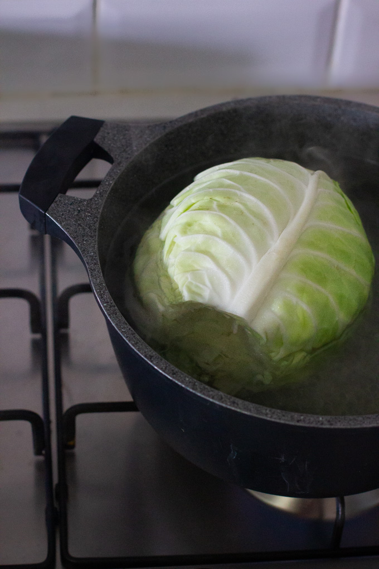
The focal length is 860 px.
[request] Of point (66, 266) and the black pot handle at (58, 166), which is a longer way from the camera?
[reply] Point (66, 266).
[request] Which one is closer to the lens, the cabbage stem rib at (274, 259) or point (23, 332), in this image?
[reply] The cabbage stem rib at (274, 259).
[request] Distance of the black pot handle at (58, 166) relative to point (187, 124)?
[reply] Roughly 10.7 cm.
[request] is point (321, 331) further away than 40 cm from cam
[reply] Yes.
